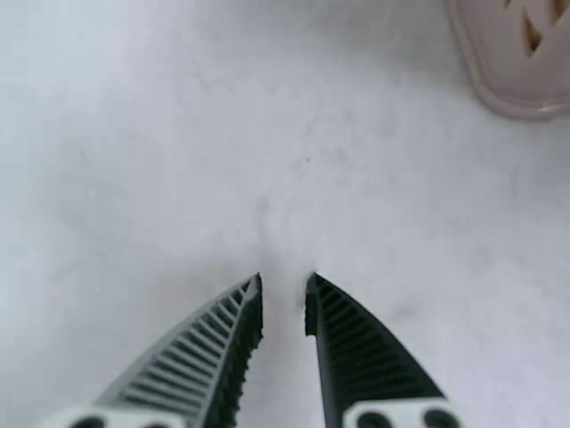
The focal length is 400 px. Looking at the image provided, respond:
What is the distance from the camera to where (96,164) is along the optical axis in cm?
17.5

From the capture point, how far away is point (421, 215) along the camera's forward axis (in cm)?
15.5

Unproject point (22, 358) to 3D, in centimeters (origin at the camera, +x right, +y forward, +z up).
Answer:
(-11.0, 17.5, -6.4)

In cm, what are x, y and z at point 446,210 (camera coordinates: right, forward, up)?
(6.4, 15.4, 0.0)

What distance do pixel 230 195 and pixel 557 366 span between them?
0.452 ft

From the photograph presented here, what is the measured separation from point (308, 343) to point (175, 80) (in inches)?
4.74

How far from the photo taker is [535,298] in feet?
0.487

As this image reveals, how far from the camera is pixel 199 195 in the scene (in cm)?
16.8

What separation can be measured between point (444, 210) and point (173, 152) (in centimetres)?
11.1

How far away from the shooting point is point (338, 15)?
0.164m

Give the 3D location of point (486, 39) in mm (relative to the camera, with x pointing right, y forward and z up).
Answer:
(75, 145, 61)

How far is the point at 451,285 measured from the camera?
0.153 m

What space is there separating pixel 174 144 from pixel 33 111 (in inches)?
2.64

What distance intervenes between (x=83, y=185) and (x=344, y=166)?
11.1cm

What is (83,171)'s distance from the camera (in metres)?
0.175

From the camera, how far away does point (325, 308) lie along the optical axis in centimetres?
12.5

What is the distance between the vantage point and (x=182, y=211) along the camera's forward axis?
168 mm

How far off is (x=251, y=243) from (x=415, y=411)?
94 millimetres
